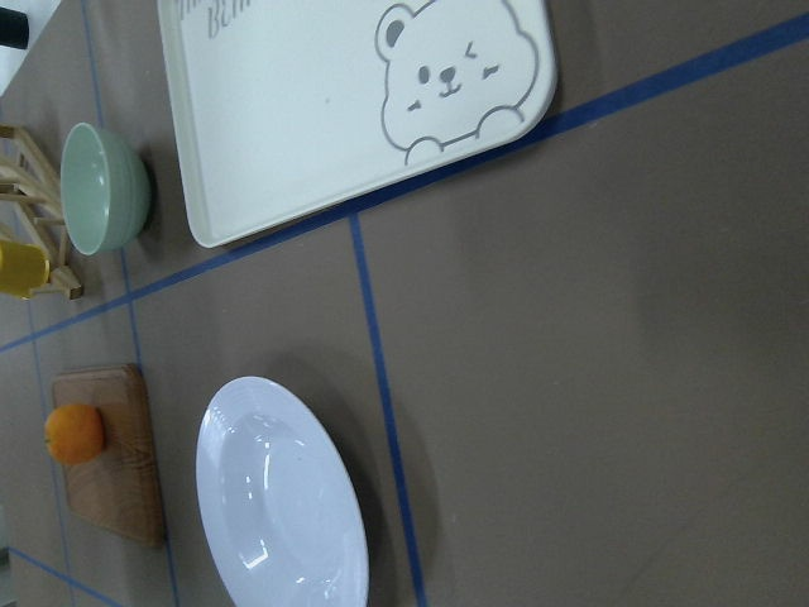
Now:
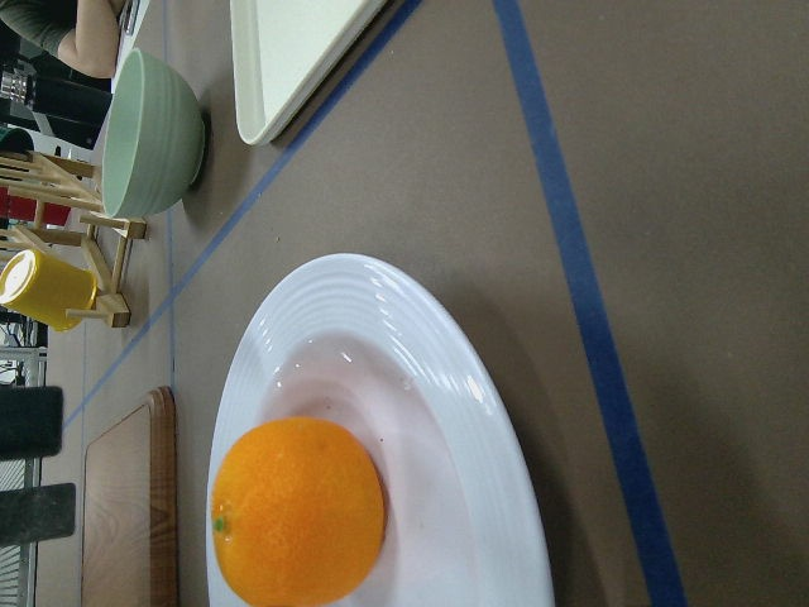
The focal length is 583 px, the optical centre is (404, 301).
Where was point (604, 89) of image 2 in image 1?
[402, 342]
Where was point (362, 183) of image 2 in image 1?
[284, 310]
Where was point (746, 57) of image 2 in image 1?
[449, 364]
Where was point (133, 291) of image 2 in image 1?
[83, 270]
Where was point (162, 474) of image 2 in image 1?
[140, 428]
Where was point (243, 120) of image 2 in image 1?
[194, 220]
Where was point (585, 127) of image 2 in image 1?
[394, 354]
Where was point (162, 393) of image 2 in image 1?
[132, 371]
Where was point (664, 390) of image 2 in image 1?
[414, 475]
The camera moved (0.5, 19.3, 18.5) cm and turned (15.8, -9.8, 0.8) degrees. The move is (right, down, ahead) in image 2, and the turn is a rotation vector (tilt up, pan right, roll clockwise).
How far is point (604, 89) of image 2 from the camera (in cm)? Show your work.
Match in image 1: (402, 342)
Lens distortion: small
Without the rotation = (402, 342) rotated by (-15.8, 9.8, -0.8) degrees = (508, 513)
Parallax in y = 513 - 89 = 424 px
Pixels from centre = 513 - 301 = 212 px
Depth = (focal length * move down - pixels from centre * move ahead) / parallax = (583 * 19.3 - 212 * 18.5) / 424 = (11251.9 - 3922) / 424 = 7329.9 / 424 = 17.3 cm
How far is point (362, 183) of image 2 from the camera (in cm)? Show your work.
Match in image 1: (284, 310)
Lens distortion: small
Without the rotation = (284, 310) rotated by (-15.8, 9.8, -0.8) degrees = (384, 475)
Parallax in y = 475 - 183 = 292 px
Pixels from centre = 475 - 301 = 174 px
Depth = (focal length * move down - pixels from centre * move ahead) / parallax = (583 * 19.3 - 174 * 18.5) / 292 = (11251.9 - 3219) / 292 = 8032.9 / 292 = 27.5 cm
